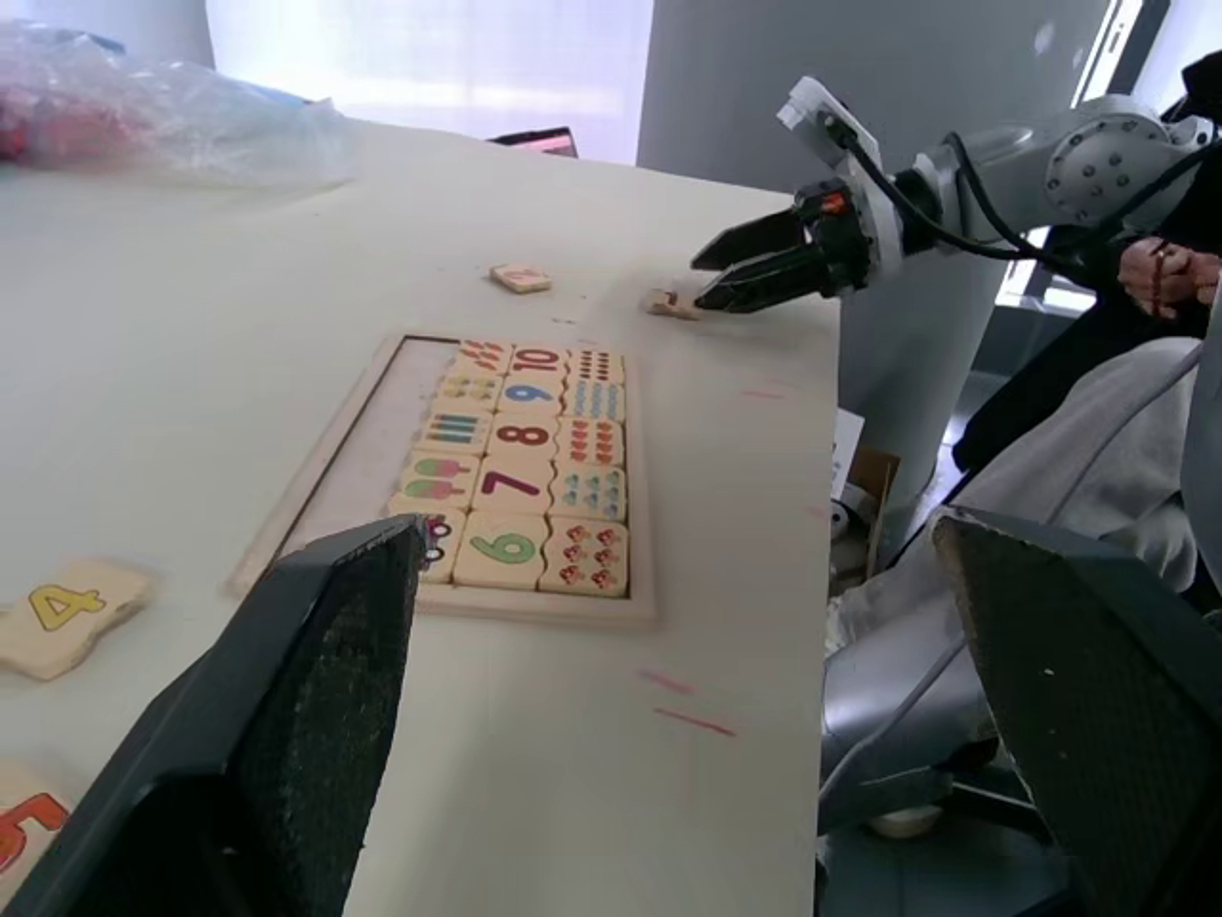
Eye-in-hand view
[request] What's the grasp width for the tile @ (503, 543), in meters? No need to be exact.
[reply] Best guess: 0.03 m.
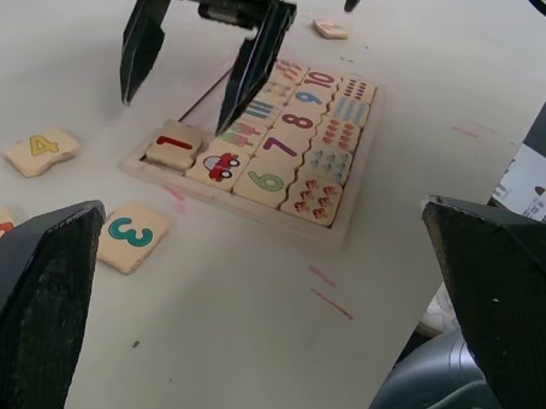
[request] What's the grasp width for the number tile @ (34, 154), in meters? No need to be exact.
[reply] Best guess: 0.04 m.
